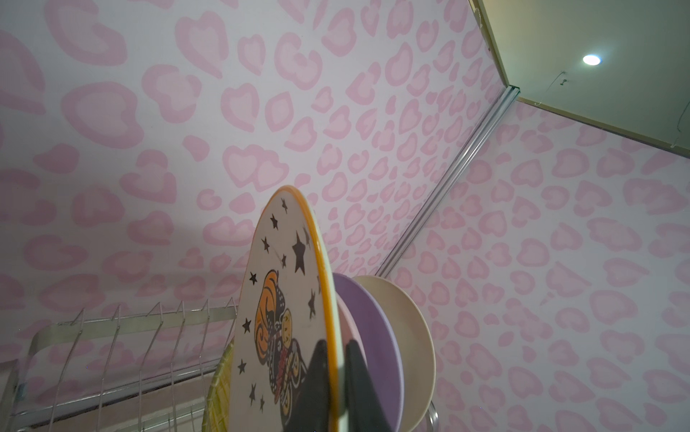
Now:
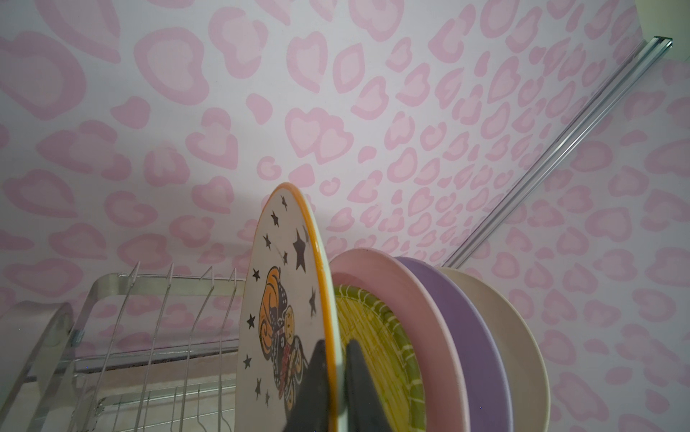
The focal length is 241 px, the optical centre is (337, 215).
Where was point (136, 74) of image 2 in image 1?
[63, 124]
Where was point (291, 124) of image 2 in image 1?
[228, 159]
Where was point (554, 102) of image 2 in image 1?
[449, 131]
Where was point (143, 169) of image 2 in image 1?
[71, 211]
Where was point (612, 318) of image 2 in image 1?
[499, 295]
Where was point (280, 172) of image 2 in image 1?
[221, 202]
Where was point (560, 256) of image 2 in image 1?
[464, 251]
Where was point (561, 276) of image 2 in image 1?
[466, 267]
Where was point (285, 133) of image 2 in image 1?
[223, 167]
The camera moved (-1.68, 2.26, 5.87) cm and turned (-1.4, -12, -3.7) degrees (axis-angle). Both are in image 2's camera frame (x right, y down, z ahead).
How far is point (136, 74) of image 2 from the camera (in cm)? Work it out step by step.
Match in image 1: (63, 124)
Lens distortion: small, but non-square pixels can throw off triangulation
Depth by eye ~ 25.8 cm
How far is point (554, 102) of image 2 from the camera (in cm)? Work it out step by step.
Match in image 1: (449, 131)
Lens distortion: small
With the camera's turn undone = (449, 131) rotated by (1.4, 12, 3.7) degrees = (526, 122)
Disparity in x = 526 - 554 = -28 px
Pixels from centre = 526 - 337 = 189 px
Depth = (focal length * move right - pixels from centre * move ahead) / disparity = (241 * (-1.68) - 189 * 5.87) / (-28) = (-404.88 - 1109.43) / (-28) = -1514.31 / (-28) = 54.1 cm
